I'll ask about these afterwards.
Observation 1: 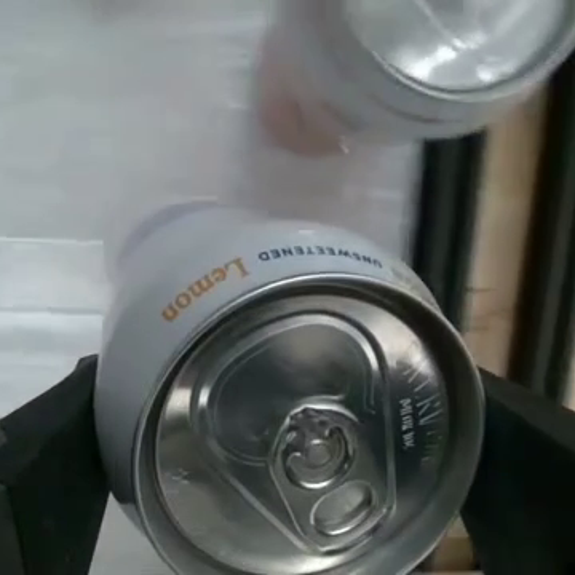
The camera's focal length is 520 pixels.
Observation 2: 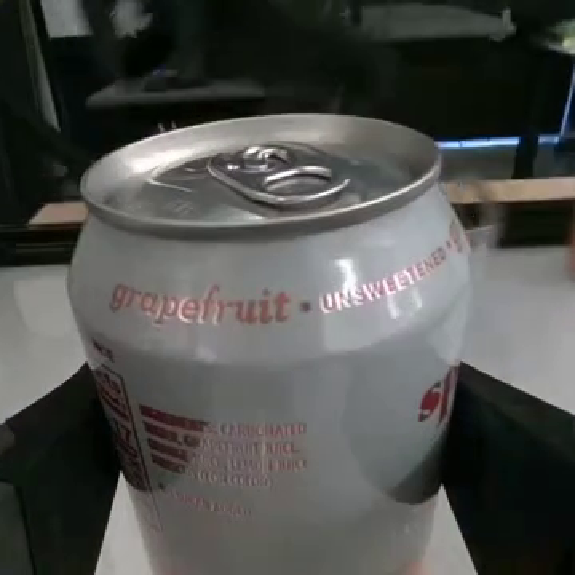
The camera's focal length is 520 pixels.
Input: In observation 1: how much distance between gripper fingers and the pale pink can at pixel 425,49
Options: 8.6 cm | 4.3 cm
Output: 8.6 cm
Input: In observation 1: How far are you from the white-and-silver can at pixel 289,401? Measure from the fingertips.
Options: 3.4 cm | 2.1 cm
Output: 3.4 cm
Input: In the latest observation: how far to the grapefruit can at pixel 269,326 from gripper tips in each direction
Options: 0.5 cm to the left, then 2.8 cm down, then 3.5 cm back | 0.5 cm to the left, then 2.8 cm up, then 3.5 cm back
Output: 0.5 cm to the left, then 2.8 cm up, then 3.5 cm back
